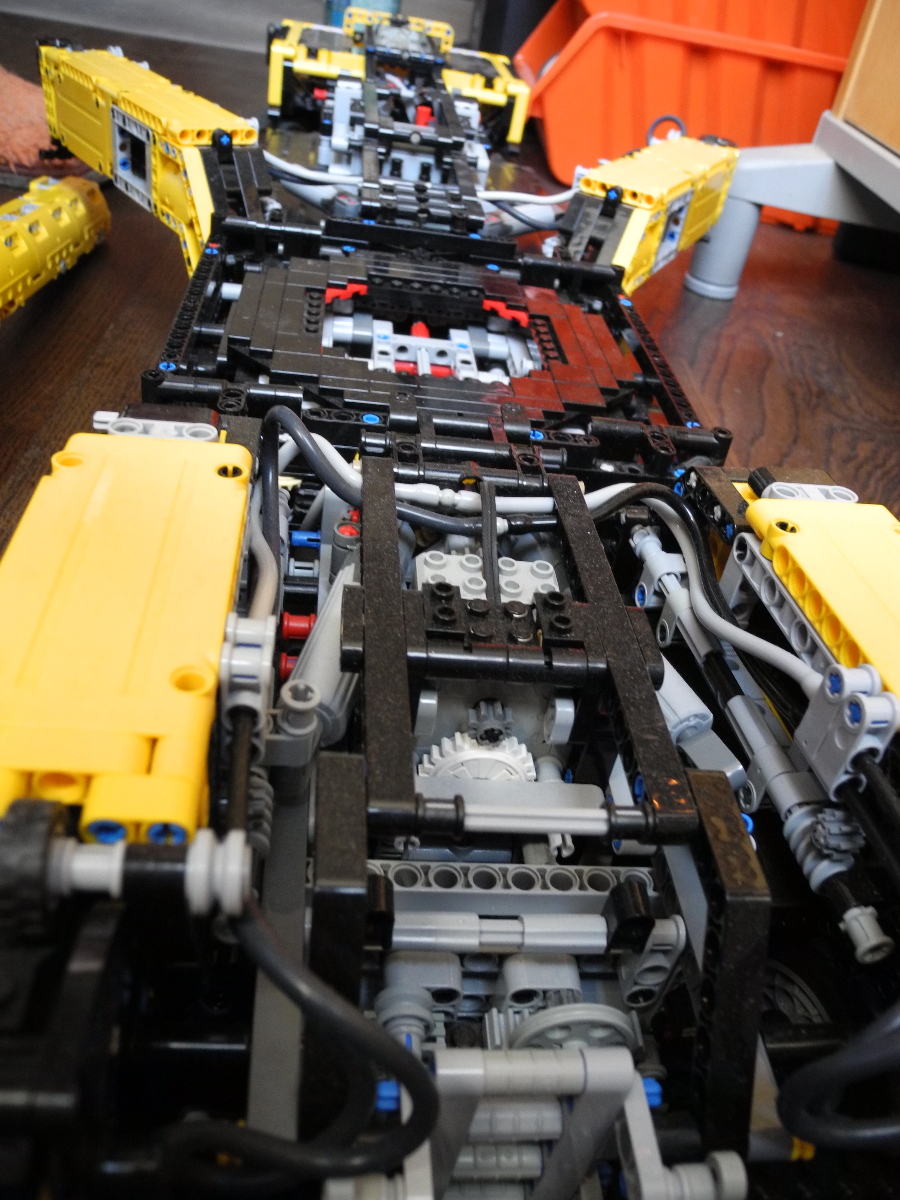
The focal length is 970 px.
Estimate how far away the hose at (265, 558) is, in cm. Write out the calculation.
Edges: (260, 481), (260, 619)
Actual size: about 3.0 cm
Size in pixels = 619 - 481 = 138 px
Depth = focal length * actual size / size in pixels = 970 * 3.0 / 138 = 21.1 cm
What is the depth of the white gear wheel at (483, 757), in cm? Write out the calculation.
Edges: (418, 765), (535, 772)
Actual size: about 2.5 cm
Size in pixels = sqrt((535 - 418)^2 + (772 - 765)^2) = 117 px
Depth = focal length * actual size / size in pixels = 970 * 2.5 / 117 = 20.7 cm
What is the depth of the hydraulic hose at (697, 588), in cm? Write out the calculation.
Edges: (605, 487), (816, 692)
Actual size: about 6.9 cm
Size in pixels = sqrt((816 - 605)^2 + (692 - 487)^2) = 294 px
Depth = focal length * actual size / size in pixels = 970 * 6.9 / 294 = 22.8 cm
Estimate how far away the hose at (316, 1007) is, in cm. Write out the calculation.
Edges: (251, 901), (251, 1189)
Actual size: about 4.3 cm
Size in pixels = 1189 - 901 = 288 px
Depth = focal length * actual size / size in pixels = 970 * 4.3 / 288 = 14.5 cm
